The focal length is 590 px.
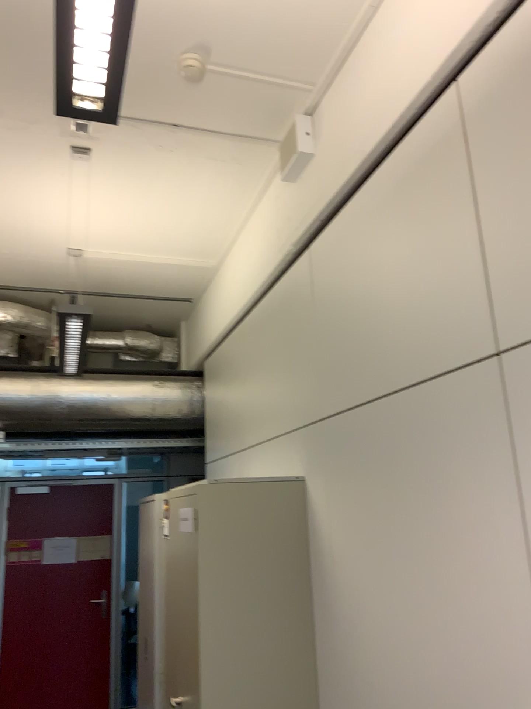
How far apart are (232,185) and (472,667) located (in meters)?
2.60

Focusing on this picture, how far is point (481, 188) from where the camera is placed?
1.63 meters

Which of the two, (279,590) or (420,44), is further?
(279,590)

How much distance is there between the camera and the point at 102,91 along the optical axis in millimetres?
1321

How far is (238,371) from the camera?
3.96 meters

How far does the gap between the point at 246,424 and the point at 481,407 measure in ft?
7.54

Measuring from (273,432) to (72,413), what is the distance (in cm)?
210

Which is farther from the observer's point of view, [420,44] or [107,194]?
[107,194]

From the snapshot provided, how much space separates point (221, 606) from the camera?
2451 mm

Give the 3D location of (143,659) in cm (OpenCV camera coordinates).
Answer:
(-85, 221, 418)

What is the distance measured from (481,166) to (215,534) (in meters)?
1.77

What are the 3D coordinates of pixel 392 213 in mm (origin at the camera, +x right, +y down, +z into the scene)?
(459, -477, 2109)

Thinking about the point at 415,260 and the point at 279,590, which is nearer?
the point at 415,260

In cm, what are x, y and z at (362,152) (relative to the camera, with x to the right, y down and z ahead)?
(38, -75, 229)

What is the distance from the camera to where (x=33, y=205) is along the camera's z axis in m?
3.45

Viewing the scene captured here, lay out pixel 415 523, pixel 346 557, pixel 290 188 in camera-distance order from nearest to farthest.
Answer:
pixel 415 523
pixel 346 557
pixel 290 188

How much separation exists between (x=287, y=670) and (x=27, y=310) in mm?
3432

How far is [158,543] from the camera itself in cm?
377

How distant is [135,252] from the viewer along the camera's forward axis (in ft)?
13.4

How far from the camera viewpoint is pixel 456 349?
5.64ft

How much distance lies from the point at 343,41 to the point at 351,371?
4.33 feet

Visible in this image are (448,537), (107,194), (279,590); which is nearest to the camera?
(448,537)

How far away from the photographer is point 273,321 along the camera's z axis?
3307 mm
